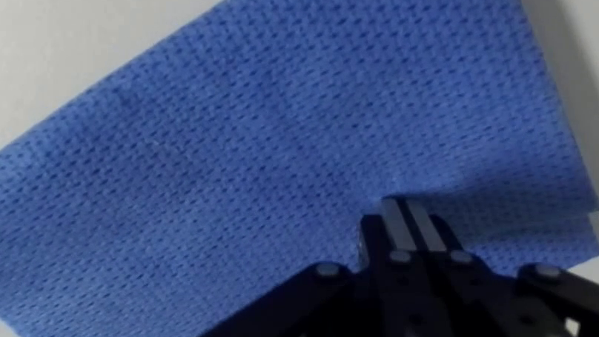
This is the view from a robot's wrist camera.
Input: Please tell me the depth of the folded blue cloth at (235, 150) as seen from the camera.
A) 52.4 cm
B) 94.8 cm
C) 29.0 cm
D) 16.1 cm
Output: D) 16.1 cm
Input: Find the distance between the spot at pixel (349, 253) and the camera.
A) 4.9 cm
B) 11.6 cm
C) 17.9 cm
D) 7.6 cm
Output: C) 17.9 cm
Input: Is the spot at pixel (414, 40) nearer than 8 cm to the camera or not?
A) Yes
B) No
Output: B) No
